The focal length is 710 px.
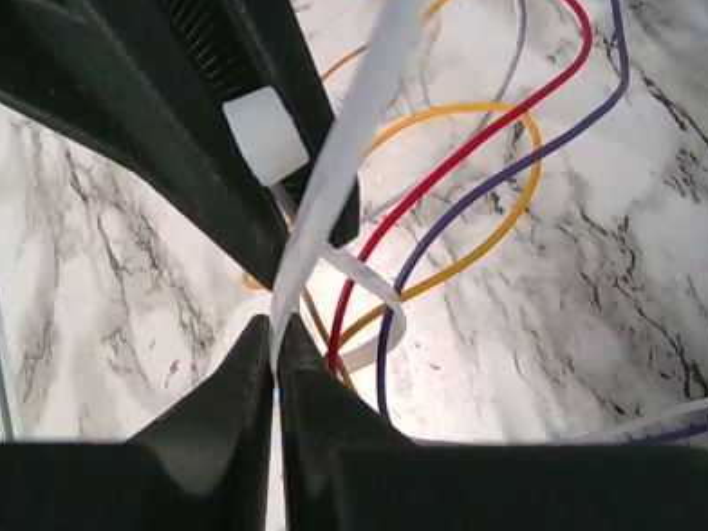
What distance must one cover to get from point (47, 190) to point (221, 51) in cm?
25.2

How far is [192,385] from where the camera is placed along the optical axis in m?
0.250

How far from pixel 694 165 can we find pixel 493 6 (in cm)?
7.1

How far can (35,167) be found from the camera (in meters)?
0.317

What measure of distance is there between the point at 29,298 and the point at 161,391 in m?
0.096

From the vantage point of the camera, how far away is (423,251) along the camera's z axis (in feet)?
0.681

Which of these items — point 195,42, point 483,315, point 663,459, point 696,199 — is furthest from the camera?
point 483,315

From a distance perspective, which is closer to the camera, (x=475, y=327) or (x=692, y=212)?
(x=692, y=212)

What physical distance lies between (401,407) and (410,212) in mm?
57

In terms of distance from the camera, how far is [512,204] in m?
0.195

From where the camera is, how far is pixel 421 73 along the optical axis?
213 millimetres

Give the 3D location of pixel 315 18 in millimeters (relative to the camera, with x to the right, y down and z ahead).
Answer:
(-13, -83, 238)

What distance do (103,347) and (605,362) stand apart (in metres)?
0.190

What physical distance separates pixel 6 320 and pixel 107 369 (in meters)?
0.078

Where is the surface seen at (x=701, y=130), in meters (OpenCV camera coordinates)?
(0.081, -0.032, 0.173)

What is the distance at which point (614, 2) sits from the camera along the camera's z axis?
0.186 metres

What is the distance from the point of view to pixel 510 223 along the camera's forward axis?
195mm

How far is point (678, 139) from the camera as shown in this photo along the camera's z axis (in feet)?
0.575

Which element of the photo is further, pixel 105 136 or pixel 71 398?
pixel 71 398

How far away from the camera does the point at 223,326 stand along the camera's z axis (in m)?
0.246

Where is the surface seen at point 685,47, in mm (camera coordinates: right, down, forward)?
(79, -53, 176)

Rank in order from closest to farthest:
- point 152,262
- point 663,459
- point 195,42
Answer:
1. point 663,459
2. point 195,42
3. point 152,262
